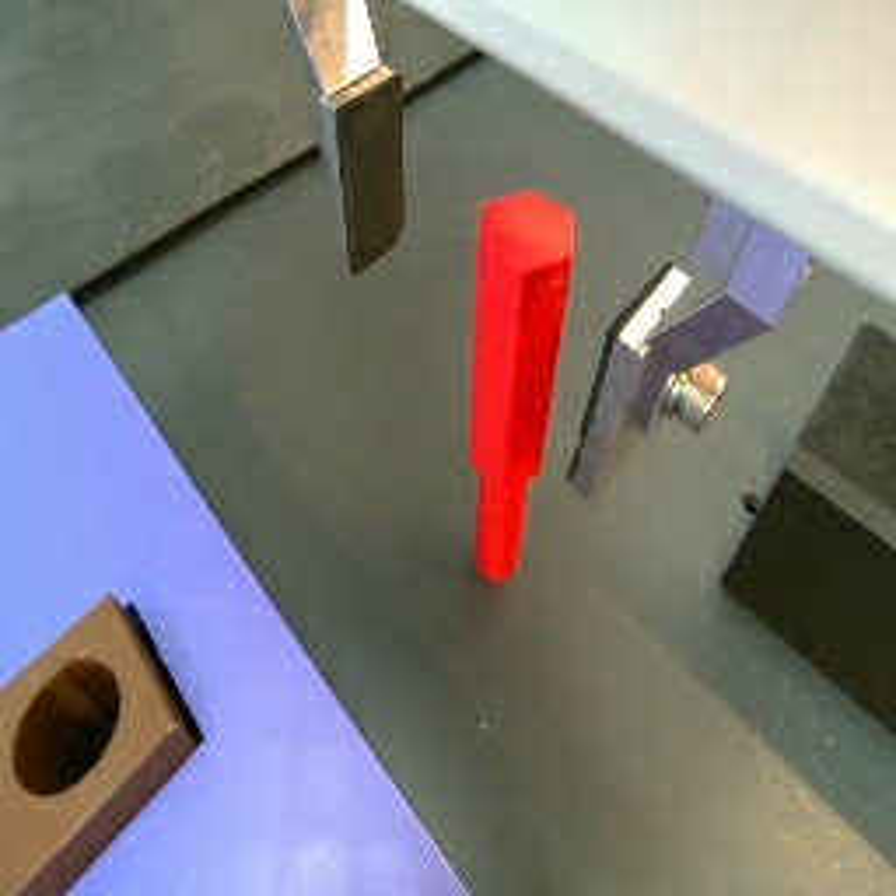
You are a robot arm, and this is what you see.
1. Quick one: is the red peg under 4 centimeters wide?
Yes.
